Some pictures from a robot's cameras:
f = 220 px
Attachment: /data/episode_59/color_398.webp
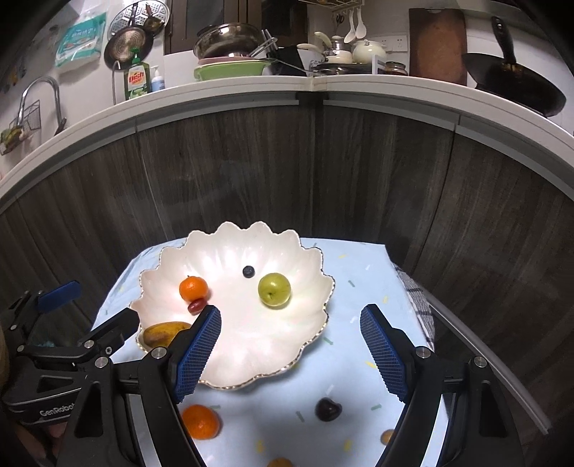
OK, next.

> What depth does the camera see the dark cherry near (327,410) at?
By my estimate, the dark cherry near (327,410) is 18.8 cm from the camera.
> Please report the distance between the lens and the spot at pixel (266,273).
The estimated depth of the spot at pixel (266,273) from the camera is 37.4 cm.
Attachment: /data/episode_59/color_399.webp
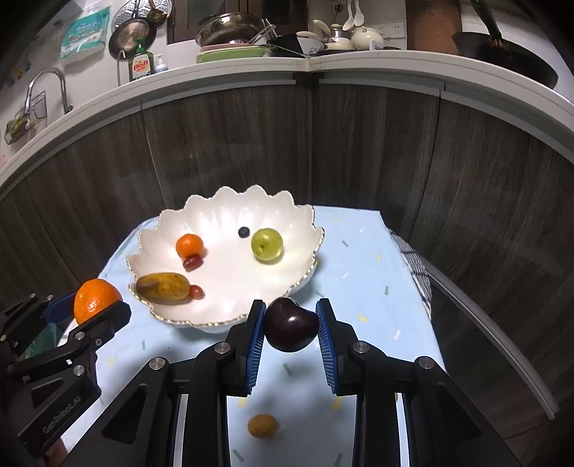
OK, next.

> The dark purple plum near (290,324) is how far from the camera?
Relative to the camera, the dark purple plum near (290,324) sits at a depth of 9.9 cm.
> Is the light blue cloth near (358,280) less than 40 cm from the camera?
Yep
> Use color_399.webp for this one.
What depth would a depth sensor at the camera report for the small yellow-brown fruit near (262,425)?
The distance between the lens and the small yellow-brown fruit near (262,425) is 15.1 cm.
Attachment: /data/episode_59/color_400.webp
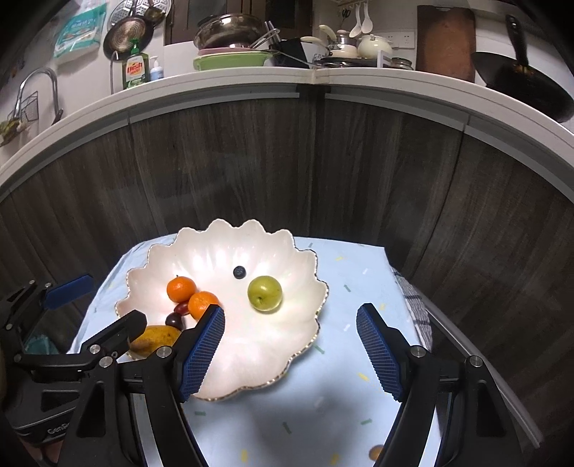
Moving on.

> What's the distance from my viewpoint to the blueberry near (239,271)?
In camera coordinates, the blueberry near (239,271) has a depth of 34.7 cm.
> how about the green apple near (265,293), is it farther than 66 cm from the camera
Nope
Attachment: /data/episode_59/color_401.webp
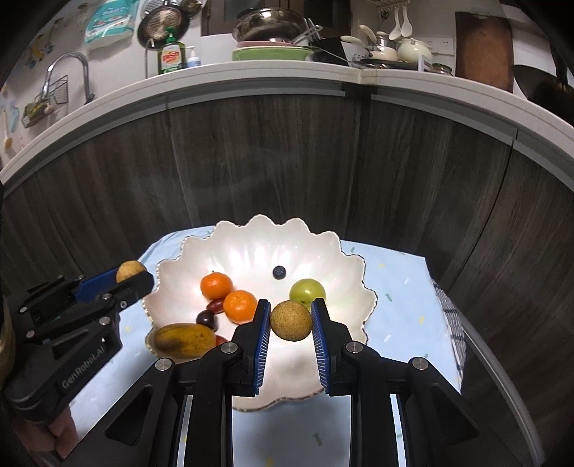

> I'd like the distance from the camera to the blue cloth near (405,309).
The blue cloth near (405,309) has a depth from the camera of 29.0 cm.
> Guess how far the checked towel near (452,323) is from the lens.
In camera coordinates, the checked towel near (452,323) has a depth of 26.2 cm.
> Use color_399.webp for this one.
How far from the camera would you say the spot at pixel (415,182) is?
The picture puts the spot at pixel (415,182) at a depth of 35.4 cm.
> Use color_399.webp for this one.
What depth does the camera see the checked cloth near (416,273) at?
Measured from the camera, the checked cloth near (416,273) is 30.9 cm away.
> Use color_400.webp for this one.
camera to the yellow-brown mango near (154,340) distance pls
The distance between the lens and the yellow-brown mango near (154,340) is 20.2 cm.
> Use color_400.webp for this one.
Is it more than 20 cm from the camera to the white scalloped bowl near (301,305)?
Yep
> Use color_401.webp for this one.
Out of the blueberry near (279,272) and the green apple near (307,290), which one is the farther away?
Comparing the green apple near (307,290) and the blueberry near (279,272), the more distant object is the blueberry.
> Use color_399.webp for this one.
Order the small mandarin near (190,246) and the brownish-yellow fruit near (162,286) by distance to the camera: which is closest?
Of the small mandarin near (190,246) and the brownish-yellow fruit near (162,286), nearest the camera position is the brownish-yellow fruit.
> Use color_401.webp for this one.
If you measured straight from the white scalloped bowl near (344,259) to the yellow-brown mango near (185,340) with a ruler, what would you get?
The distance separating the white scalloped bowl near (344,259) and the yellow-brown mango near (185,340) is roughly 22.7 cm.
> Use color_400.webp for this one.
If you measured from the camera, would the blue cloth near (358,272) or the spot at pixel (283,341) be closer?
Weighing the blue cloth near (358,272) against the spot at pixel (283,341) for camera distance, the nearer is the spot at pixel (283,341).
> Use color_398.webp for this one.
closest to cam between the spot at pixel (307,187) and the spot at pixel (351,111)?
From the camera's viewpoint, the closer of the spot at pixel (307,187) and the spot at pixel (351,111) is the spot at pixel (351,111).
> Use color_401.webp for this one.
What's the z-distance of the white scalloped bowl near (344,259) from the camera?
Seen from the camera, the white scalloped bowl near (344,259) lies at a depth of 30.0 cm.
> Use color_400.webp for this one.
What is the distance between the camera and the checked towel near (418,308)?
Relative to the camera, the checked towel near (418,308) sits at a depth of 30.3 cm.
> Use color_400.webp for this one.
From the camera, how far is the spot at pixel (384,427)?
The scene depth at the spot at pixel (384,427) is 17.3 cm.
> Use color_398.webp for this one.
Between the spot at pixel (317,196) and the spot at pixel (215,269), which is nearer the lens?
In the depth comparison of the spot at pixel (215,269) and the spot at pixel (317,196), the closer one is the spot at pixel (215,269).
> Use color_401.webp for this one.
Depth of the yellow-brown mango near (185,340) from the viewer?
The yellow-brown mango near (185,340) has a depth from the camera of 20.0 cm.
